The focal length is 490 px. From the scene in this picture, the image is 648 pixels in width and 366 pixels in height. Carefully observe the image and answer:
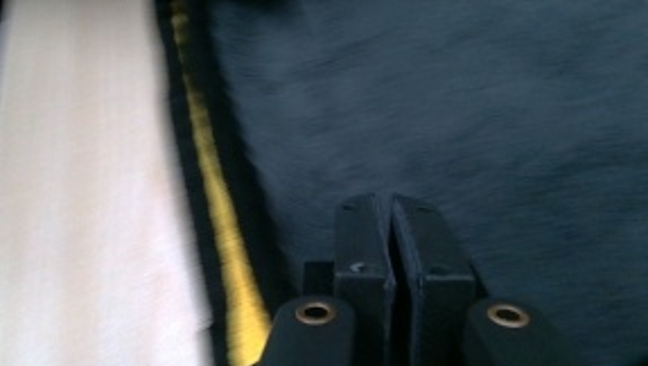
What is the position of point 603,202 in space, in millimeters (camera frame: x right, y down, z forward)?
(57, 4, 98)

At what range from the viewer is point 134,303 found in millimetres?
142

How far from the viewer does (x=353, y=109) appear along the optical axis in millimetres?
146

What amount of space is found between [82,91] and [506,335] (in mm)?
194

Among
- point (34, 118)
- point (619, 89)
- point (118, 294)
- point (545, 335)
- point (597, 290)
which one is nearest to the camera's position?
point (545, 335)

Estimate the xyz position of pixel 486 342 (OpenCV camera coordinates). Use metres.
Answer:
(0.020, 0.020, 0.060)

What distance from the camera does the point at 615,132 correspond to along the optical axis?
110 millimetres

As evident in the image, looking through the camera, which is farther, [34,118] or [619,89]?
[34,118]

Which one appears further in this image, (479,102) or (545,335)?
(479,102)

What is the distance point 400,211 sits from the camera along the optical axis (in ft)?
0.29

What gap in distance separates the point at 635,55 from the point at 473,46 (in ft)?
0.14

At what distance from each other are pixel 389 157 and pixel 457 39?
0.175 feet

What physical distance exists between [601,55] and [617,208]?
5.5 centimetres

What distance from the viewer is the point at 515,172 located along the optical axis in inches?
4.32

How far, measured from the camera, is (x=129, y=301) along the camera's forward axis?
0.468 feet

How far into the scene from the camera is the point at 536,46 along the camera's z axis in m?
0.14

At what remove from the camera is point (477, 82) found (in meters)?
0.14

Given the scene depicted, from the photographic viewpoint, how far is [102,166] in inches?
6.90

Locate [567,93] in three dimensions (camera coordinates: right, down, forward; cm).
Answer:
(6.2, -2.3, 12.4)

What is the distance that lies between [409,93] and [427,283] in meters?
0.09

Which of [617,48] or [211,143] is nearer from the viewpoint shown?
[617,48]

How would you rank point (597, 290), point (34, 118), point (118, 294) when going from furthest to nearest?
point (34, 118), point (118, 294), point (597, 290)

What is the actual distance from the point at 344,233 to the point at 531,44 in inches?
3.82
